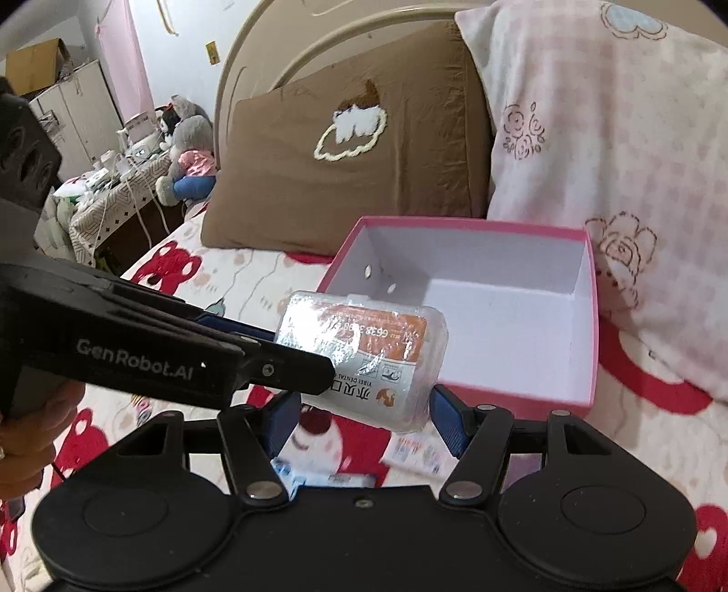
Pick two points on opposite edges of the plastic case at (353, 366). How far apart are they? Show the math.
Actual span ~ 4.8 cm
Edge pixels: (341, 415), (371, 300)
Span in the image = sqrt((371 - 341)**2 + (415 - 300)**2) = 119 px
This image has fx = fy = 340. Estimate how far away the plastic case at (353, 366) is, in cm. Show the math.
Distance from the camera = focal length * actual span / span in the image = 340 * 4.8 / 119 = 13.7 cm
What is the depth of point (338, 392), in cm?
13.2
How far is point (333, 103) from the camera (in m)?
0.475
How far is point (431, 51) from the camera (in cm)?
34.2
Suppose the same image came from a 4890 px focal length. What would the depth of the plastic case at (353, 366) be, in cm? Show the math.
Distance from the camera = focal length * actual span / span in the image = 4890 * 4.8 / 119 = 197.2 cm
